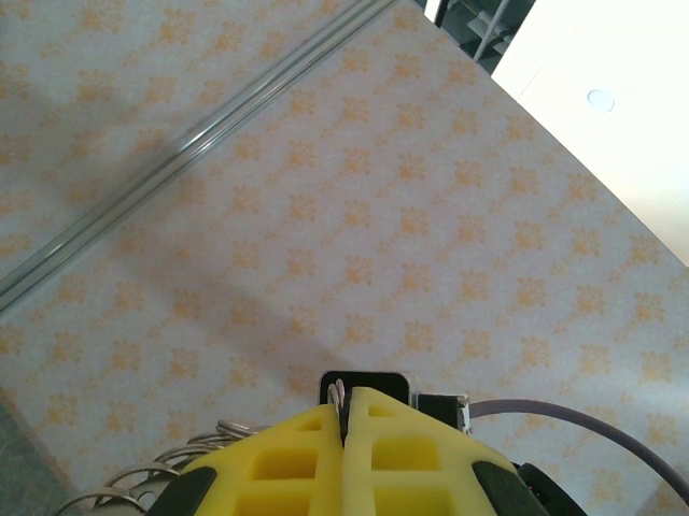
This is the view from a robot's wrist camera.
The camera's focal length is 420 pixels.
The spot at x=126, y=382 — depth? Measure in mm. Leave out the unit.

662

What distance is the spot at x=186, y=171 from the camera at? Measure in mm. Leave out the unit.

715

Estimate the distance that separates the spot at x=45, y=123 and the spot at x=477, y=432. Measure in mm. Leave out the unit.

724

